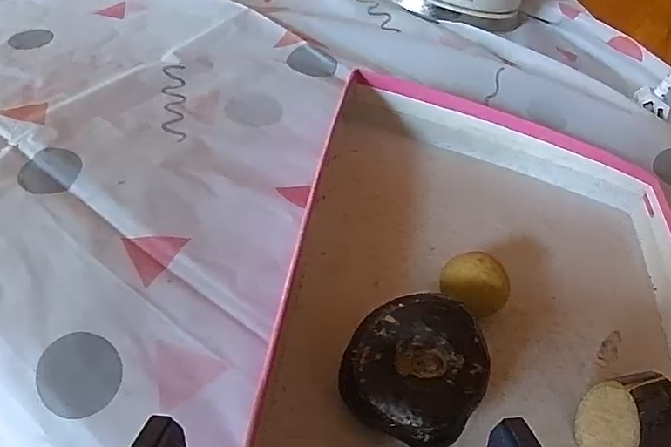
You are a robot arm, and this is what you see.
Q1. A crop window starts centred on the image; to bring it closer to the small yellow fruit at pixel 471,277, should it slide left or right?
A1. Right

Q2. With image rows numbered from the top starting at zero, is the row number of the small yellow fruit at pixel 471,277 larger than that of the dark round fruit at pixel 414,372?
A2. No

